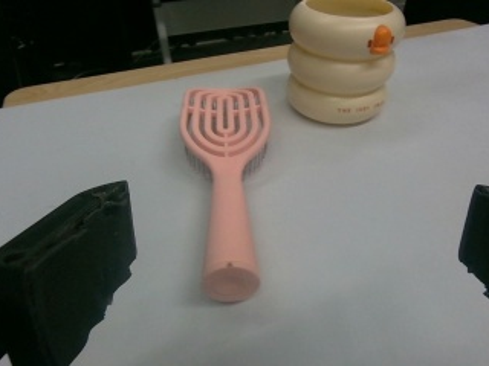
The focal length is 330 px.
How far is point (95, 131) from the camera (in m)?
0.32
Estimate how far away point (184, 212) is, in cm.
24.0
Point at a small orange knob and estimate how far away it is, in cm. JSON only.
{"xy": [379, 44], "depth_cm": 26.8}
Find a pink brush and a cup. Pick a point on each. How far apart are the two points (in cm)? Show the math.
Pink brush: at (223, 116), depth: about 28.0 cm
Cup: at (347, 32), depth: about 26.6 cm
Offset in the image plane: about 12.0 cm
Depth offset = 28.0 - 26.6 = 1.4 cm
Total distance = sqrt(offset in the image plane^2 + depth offset^2) = sqrt(12.0^2 + 1.4^2) = 12.1 cm
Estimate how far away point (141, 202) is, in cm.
24.8
